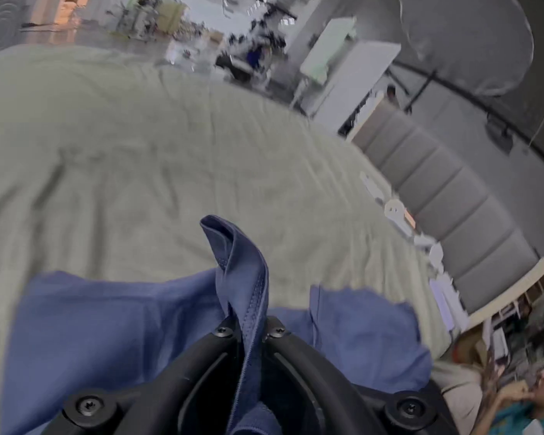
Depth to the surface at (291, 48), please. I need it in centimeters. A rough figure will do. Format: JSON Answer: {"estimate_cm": 453}
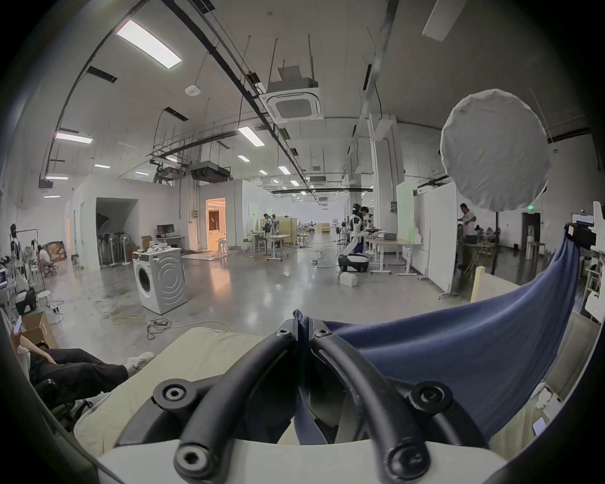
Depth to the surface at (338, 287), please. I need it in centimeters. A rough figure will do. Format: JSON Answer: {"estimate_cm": 313}
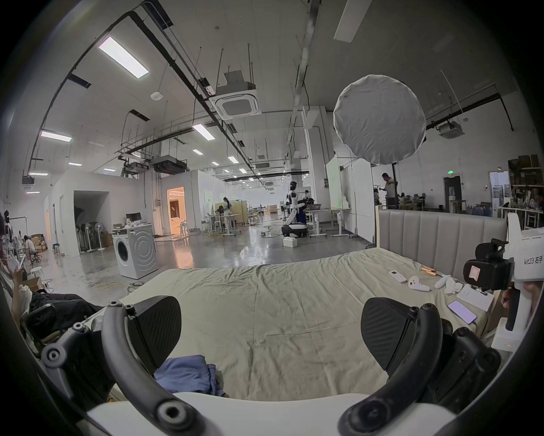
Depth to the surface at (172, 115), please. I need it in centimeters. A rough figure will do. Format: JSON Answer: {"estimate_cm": 488}
